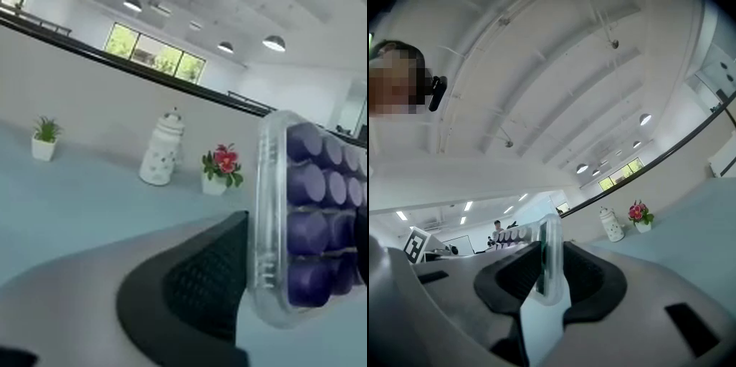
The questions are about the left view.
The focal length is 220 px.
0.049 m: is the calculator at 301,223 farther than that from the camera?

yes

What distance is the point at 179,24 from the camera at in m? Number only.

5.25

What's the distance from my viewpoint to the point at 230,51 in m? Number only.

5.06

